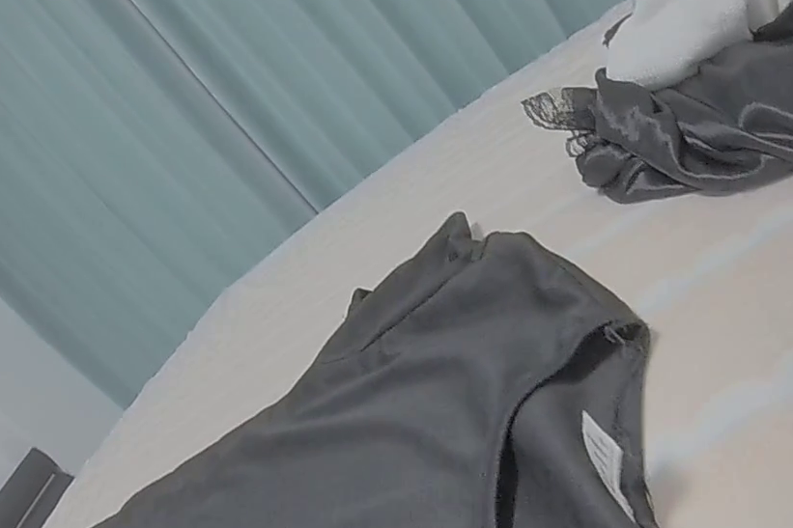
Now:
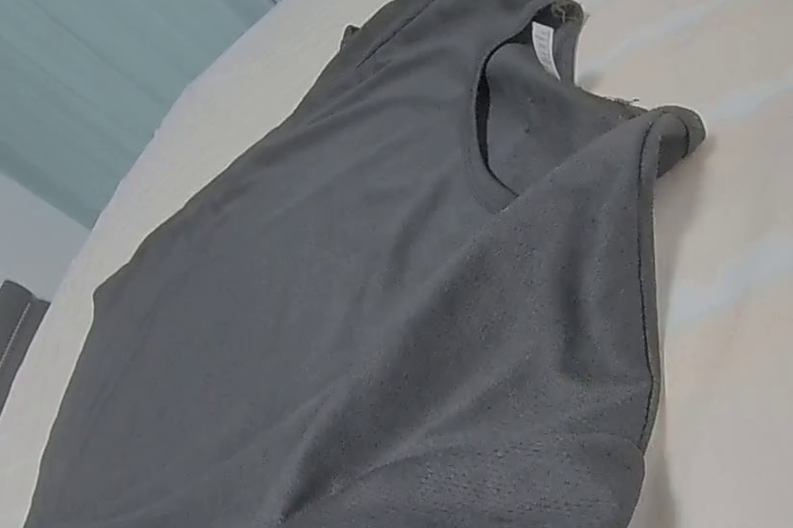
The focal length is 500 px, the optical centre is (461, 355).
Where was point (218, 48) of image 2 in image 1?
[259, 251]
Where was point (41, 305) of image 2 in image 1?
[63, 480]
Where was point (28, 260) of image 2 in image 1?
[57, 431]
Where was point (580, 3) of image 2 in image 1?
[643, 317]
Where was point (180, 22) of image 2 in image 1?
[224, 222]
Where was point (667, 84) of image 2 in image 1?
out of view
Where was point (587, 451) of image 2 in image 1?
out of view
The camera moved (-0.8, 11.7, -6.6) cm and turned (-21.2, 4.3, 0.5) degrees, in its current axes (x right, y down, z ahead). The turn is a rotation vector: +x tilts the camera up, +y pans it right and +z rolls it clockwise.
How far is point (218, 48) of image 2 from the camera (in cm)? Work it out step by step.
Match in image 1: (259, 251)
Lens distortion: too large to triangulate
Estimated depth ≈ 153.4 cm
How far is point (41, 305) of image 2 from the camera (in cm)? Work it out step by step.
Match in image 1: (63, 480)
Lens distortion: too large to triangulate
Estimated depth ≈ 192.8 cm
